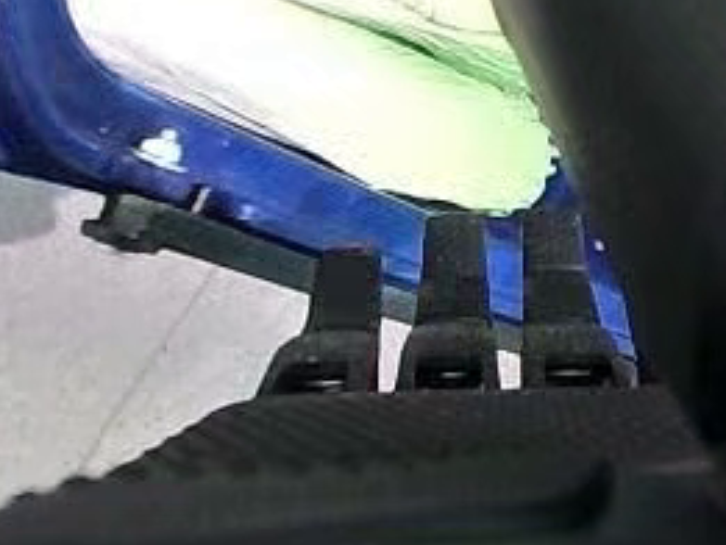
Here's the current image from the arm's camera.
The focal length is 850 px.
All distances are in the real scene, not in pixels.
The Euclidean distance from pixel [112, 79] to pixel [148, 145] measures 1.8 cm.
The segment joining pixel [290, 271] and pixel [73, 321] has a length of 33.7 cm.
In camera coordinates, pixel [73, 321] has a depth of 56.7 cm.
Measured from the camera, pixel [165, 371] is 60.3 cm away.
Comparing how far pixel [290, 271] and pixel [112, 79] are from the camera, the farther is pixel [290, 271].
